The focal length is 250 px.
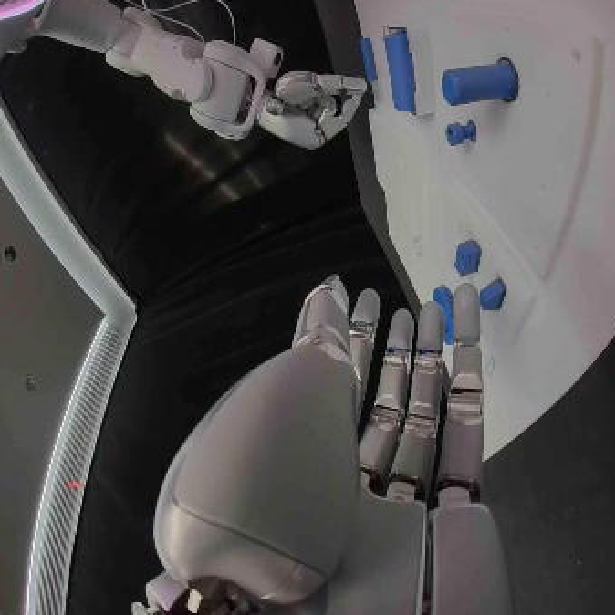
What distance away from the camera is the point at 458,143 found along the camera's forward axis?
0.138 meters

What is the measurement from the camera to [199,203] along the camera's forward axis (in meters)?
0.979

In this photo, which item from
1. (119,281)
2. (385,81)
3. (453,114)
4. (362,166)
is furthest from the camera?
(119,281)

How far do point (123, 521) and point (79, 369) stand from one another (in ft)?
2.194

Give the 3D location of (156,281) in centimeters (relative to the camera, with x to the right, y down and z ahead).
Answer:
(-87.3, -13.2, 127.8)

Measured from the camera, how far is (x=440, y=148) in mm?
188

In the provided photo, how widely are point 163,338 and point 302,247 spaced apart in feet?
2.514

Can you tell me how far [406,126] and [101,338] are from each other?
1519mm

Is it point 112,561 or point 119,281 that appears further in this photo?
point 119,281

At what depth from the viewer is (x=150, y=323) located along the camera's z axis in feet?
3.970

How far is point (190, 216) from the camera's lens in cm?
101.3

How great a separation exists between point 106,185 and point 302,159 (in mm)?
875

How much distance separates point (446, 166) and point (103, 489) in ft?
4.757

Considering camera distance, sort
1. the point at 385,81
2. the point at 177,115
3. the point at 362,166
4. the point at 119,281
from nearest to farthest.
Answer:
the point at 385,81, the point at 362,166, the point at 177,115, the point at 119,281

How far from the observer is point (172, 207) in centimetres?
97.5

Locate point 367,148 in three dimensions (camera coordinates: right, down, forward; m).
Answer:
(0.118, -0.247, 0.444)

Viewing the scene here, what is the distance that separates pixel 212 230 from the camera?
3.525 ft

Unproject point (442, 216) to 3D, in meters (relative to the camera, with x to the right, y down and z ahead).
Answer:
(0.134, -0.074, 0.222)

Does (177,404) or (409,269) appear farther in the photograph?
(177,404)

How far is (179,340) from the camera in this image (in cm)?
105.2

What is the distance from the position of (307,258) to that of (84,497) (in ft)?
4.764

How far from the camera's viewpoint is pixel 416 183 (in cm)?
25.9
